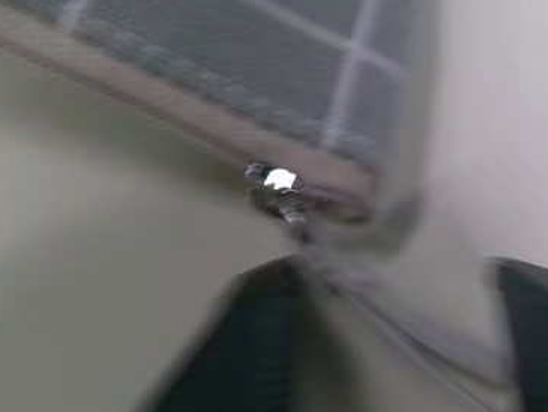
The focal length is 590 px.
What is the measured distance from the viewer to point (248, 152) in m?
0.09

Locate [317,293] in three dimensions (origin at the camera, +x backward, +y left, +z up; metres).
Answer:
(-0.095, -0.007, -0.014)

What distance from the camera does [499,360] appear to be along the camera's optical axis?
8.9 centimetres

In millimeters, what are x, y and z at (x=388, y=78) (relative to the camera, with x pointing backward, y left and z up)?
(-101, -20, 22)

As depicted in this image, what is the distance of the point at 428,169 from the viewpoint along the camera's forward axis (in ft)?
0.39

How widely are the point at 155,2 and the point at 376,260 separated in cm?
5.2

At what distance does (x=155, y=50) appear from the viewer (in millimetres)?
84

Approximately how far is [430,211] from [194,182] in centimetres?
4.6

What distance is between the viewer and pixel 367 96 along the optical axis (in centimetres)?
9.5

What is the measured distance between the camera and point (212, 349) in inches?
2.88

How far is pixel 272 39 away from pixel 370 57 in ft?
0.06

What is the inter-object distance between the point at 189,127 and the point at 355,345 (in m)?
0.04

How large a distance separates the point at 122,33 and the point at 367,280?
52 mm

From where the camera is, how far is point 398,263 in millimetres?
99

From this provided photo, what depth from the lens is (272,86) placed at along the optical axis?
89 mm

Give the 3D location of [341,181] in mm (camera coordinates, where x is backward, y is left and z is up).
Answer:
(-91, -11, 4)

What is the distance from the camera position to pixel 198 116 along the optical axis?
0.09 metres
